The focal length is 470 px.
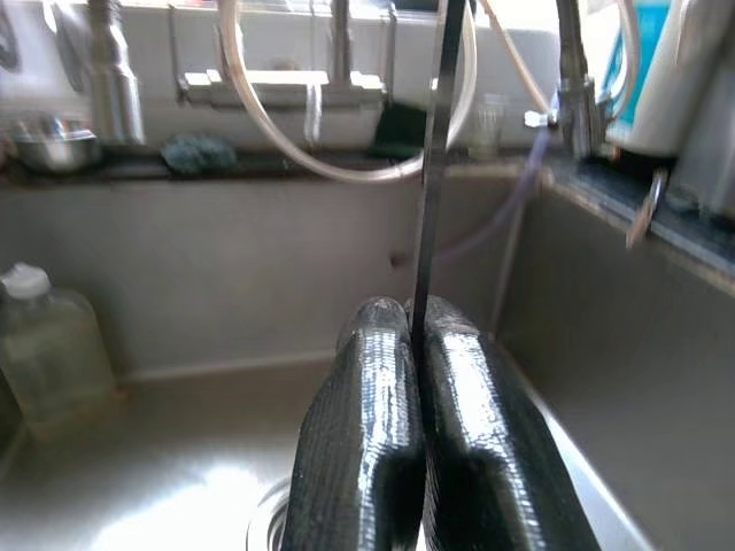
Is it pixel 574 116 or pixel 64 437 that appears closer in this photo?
pixel 574 116

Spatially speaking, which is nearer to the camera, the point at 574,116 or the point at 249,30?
the point at 574,116

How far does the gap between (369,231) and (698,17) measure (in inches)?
12.68

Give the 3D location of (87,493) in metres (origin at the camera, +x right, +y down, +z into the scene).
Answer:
(-0.241, 0.184, 0.391)

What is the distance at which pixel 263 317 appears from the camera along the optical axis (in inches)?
19.30

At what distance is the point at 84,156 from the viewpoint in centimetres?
38.8

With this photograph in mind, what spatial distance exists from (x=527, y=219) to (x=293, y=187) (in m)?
0.249

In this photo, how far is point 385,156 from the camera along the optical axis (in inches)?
18.03

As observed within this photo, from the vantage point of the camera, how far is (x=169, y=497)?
0.392 metres

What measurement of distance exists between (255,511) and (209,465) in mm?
66

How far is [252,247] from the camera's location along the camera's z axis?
451 mm

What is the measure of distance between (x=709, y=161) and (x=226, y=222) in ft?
1.346

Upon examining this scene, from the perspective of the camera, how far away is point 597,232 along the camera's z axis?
392 millimetres

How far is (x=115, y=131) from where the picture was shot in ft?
0.726

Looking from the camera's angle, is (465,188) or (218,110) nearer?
(218,110)

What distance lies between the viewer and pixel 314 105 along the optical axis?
38.0 cm

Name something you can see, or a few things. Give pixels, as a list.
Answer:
- thin dark metal rod (433, 173)

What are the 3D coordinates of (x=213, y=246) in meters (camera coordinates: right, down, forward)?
(-0.151, -0.030, 0.440)
